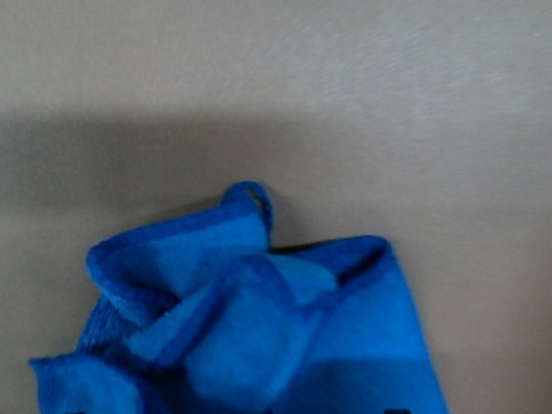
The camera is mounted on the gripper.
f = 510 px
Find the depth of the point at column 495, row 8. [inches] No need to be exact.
about 6 in
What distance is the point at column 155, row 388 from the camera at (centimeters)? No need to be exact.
about 15 cm
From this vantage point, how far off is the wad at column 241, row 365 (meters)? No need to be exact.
about 0.14 m
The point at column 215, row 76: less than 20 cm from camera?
yes
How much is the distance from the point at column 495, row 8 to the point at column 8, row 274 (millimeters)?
about 176 mm
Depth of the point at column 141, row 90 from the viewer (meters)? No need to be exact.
about 0.16 m
